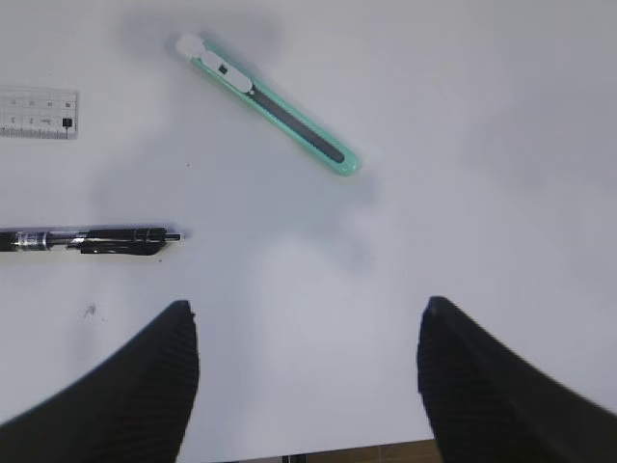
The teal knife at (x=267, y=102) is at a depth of 0.279 m.
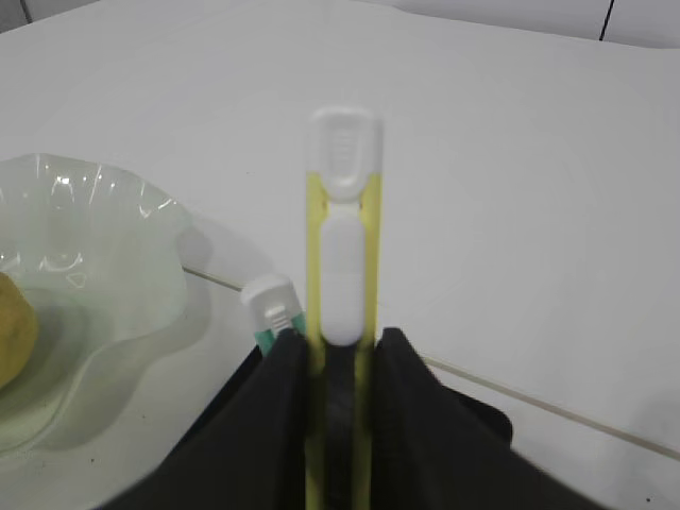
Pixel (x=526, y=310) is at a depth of 0.303 m.
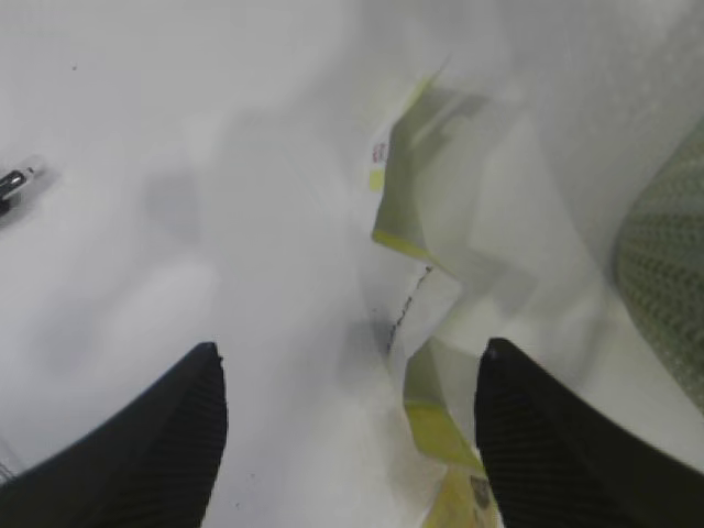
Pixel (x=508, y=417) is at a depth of 0.100 m.
